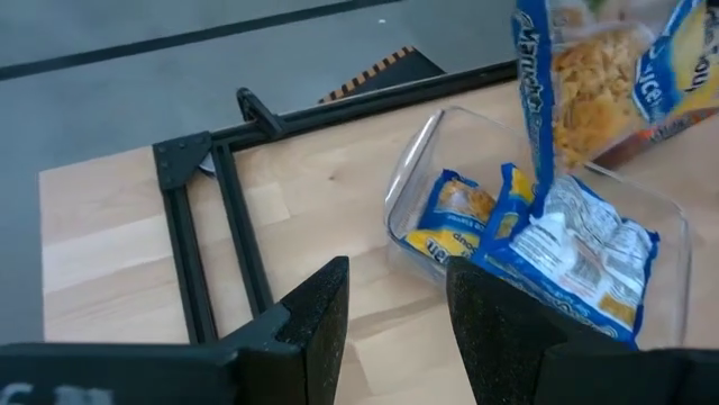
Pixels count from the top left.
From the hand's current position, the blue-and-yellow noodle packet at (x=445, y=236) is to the right.
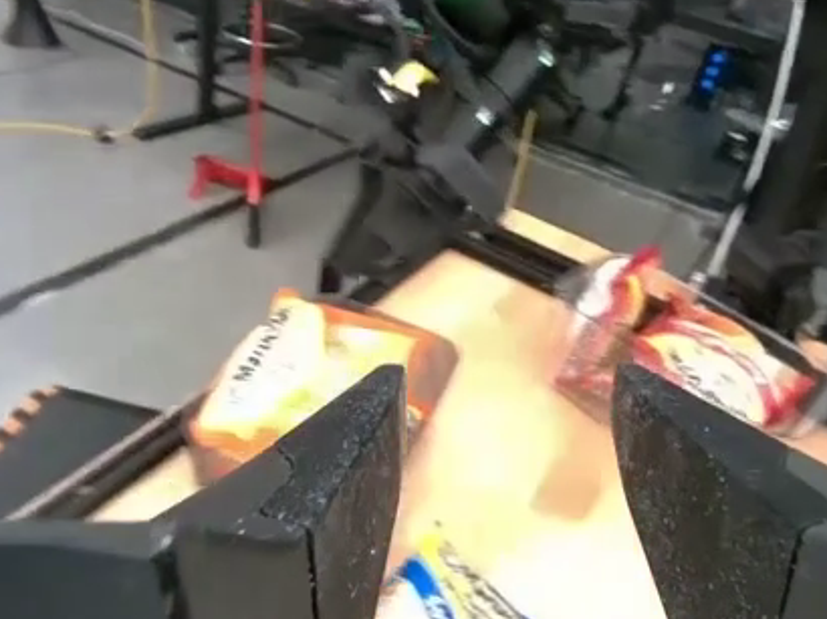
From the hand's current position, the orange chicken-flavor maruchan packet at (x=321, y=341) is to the left.
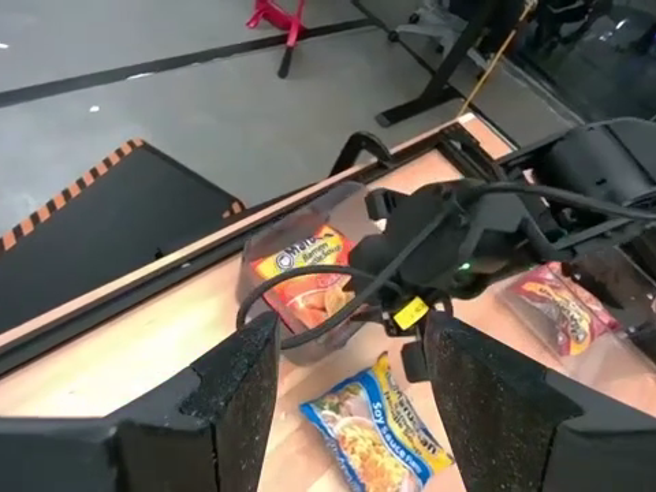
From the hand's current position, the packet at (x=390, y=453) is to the right.
